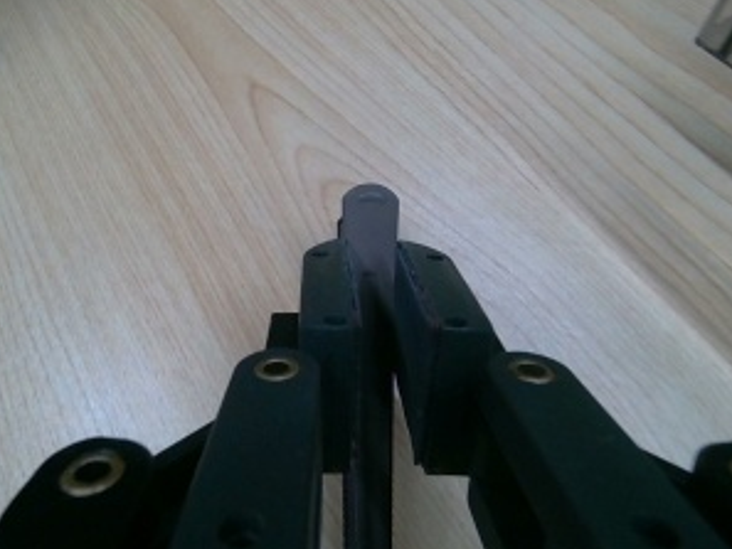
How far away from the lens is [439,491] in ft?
0.32

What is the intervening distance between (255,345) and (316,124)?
70mm

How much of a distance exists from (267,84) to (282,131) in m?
0.02

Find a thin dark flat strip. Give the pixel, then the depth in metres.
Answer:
[370,220], 0.102 metres

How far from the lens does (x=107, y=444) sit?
2.38 inches

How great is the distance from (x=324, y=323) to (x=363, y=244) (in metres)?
0.03

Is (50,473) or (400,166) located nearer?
(50,473)

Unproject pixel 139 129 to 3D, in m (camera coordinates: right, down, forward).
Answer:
(-0.068, -0.044, 0.156)

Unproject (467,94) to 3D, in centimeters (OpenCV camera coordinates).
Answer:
(3.0, -5.4, 16.1)

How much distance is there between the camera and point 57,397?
0.381ft

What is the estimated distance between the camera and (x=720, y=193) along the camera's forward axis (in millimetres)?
143

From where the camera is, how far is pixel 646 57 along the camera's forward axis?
0.17m

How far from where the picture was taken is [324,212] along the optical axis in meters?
0.14

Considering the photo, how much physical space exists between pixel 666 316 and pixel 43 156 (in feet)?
0.56

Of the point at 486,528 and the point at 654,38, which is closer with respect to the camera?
the point at 486,528

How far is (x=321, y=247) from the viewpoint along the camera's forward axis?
0.325 ft

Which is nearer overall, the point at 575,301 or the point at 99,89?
the point at 575,301

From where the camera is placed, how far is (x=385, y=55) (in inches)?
6.69
